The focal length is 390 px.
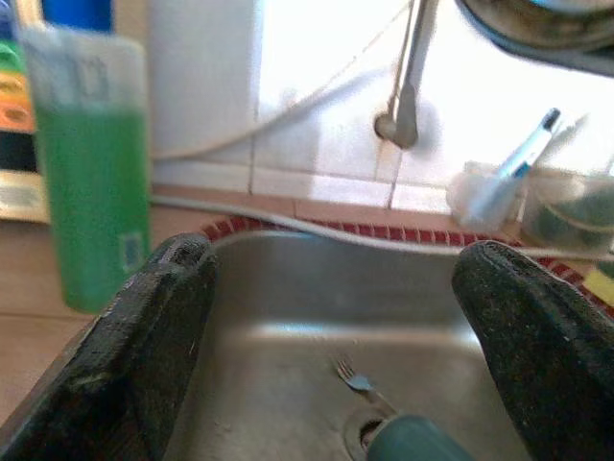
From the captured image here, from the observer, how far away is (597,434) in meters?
0.060

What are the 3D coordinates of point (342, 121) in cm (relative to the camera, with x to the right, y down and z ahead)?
(3.8, -12.8, 46.8)

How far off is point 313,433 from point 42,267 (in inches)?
11.22

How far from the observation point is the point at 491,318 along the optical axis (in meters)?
0.086

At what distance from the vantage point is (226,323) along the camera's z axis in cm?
42.1

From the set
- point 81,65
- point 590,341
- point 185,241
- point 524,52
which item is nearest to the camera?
point 590,341

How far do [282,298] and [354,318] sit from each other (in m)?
0.100

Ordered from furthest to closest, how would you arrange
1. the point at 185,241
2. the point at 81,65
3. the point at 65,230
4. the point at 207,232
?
the point at 207,232 > the point at 65,230 > the point at 81,65 > the point at 185,241

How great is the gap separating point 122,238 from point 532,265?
22.6cm

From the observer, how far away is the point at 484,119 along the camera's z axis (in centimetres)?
48.6

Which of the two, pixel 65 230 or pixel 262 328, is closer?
pixel 65 230

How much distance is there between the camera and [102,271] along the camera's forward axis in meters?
0.241

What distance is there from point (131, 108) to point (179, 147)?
0.251 meters

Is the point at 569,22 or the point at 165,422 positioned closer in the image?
the point at 165,422

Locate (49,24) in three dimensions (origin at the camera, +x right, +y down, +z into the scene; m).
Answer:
(-0.130, -0.101, 0.193)

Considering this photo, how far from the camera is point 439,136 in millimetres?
490

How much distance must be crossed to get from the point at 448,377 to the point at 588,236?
22.9 cm

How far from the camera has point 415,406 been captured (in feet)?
1.411

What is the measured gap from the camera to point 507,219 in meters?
0.493

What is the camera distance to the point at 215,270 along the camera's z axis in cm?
10.0

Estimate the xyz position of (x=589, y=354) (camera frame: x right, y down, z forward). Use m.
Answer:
(0.044, 0.020, 0.061)

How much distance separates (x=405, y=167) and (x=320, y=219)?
136 millimetres

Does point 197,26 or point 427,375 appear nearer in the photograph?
point 197,26
